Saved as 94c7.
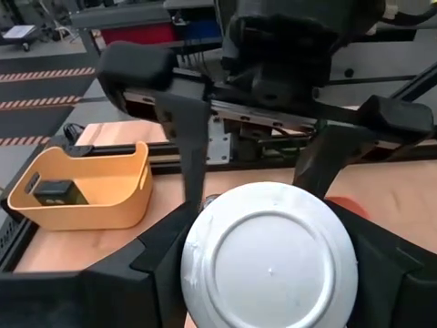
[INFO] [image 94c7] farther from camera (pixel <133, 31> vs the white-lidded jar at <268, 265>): pixel <133, 31>
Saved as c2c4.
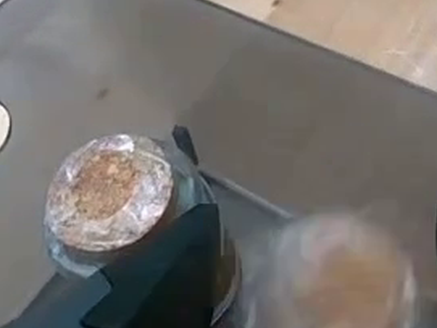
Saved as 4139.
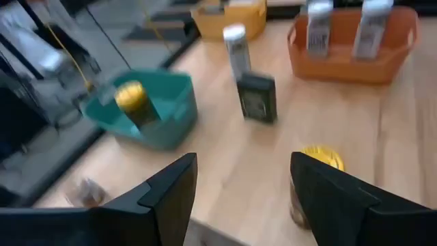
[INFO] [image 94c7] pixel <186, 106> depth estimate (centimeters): 15.4
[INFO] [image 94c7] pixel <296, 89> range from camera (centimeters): 16.2
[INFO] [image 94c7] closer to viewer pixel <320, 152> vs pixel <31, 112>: pixel <320, 152>
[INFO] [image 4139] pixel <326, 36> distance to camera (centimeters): 43.7
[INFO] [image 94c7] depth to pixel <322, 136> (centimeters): 16.1
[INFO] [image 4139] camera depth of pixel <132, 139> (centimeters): 42.3
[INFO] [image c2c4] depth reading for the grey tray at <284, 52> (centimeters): 21.3
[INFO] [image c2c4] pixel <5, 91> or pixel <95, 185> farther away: pixel <5, 91>
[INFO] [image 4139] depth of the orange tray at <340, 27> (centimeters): 46.4
